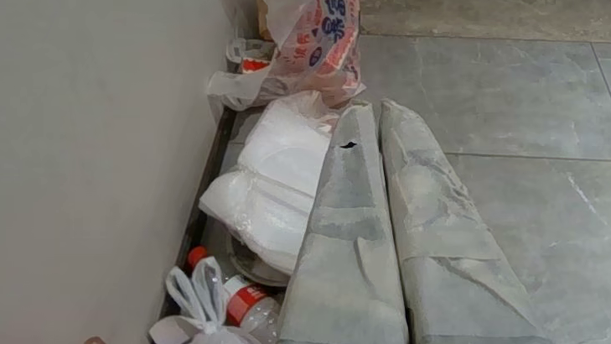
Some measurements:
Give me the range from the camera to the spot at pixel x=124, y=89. 640 mm
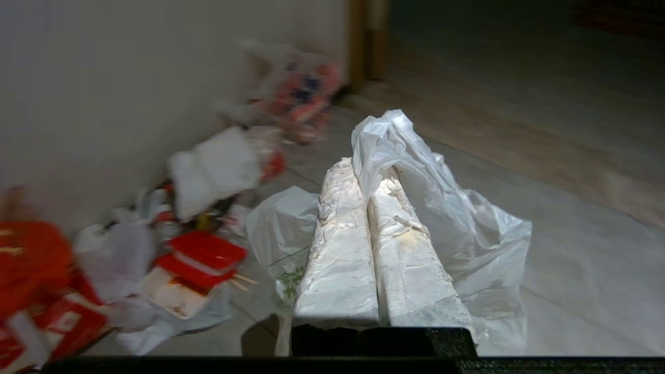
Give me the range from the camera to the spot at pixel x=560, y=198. 944 mm
